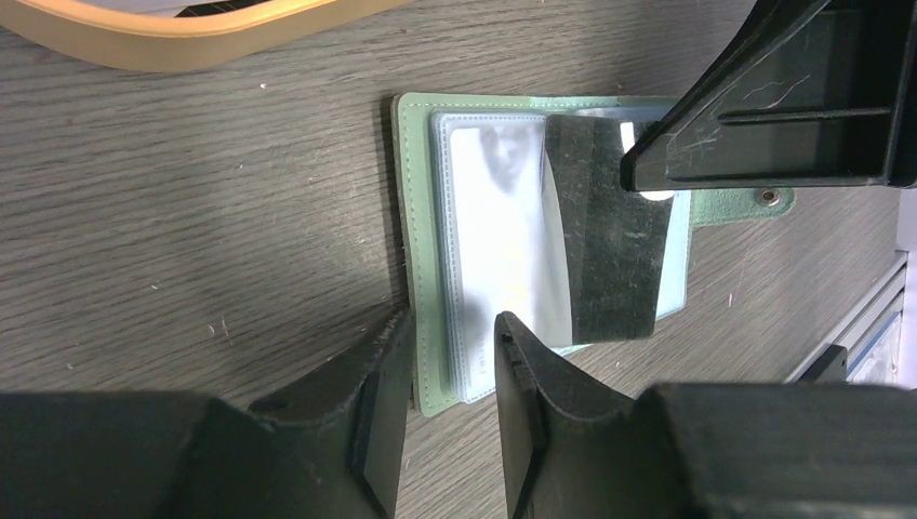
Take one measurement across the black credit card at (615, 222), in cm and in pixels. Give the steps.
True span ≈ 8.6 cm
Edges: (601, 118), (632, 338)
Span in the image = sqrt((632 - 601)^2 + (338 - 118)^2) = 222 px
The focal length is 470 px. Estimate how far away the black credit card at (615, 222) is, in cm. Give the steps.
Distance from the camera = focal length * true span / span in the image = 470 * 8.6 / 222 = 18.2 cm
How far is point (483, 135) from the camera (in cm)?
15.0
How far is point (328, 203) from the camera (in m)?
0.132
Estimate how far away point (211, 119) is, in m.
0.112
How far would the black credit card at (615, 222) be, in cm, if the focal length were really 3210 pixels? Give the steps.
Distance from the camera = focal length * true span / span in the image = 3210 * 8.6 / 222 = 124.4 cm
